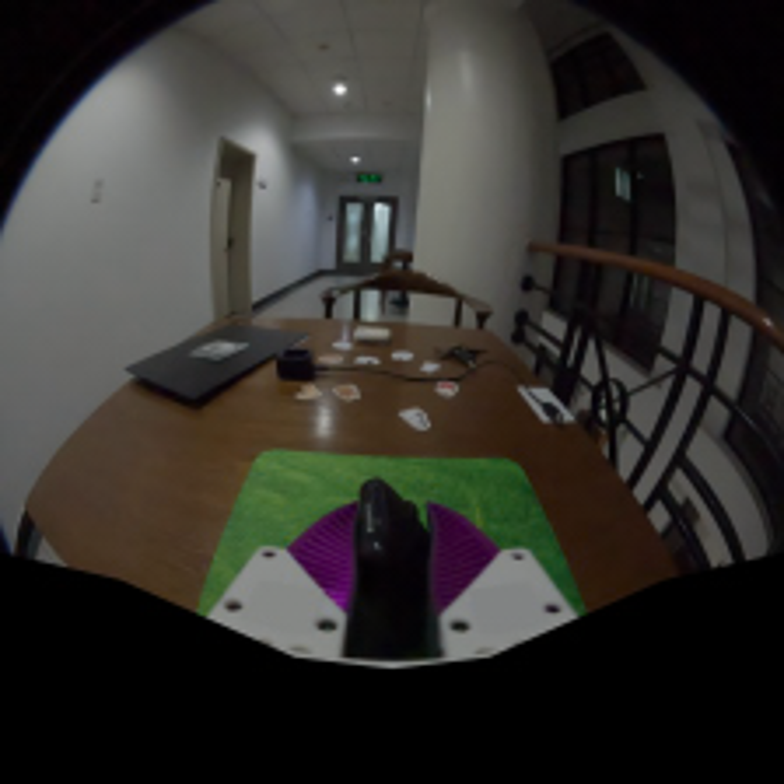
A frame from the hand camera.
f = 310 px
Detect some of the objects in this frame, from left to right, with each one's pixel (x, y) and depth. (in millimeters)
- black laptop: [197, 369], 407 mm
- green mat: [281, 495], 233 mm
- black power adapter: [295, 365], 422 mm
- small sticker: [348, 393], 399 mm
- wooden chair: [411, 281], 1283 mm
- white card: [414, 418], 361 mm
- small sticker: [446, 390], 431 mm
- white card: [533, 400], 419 mm

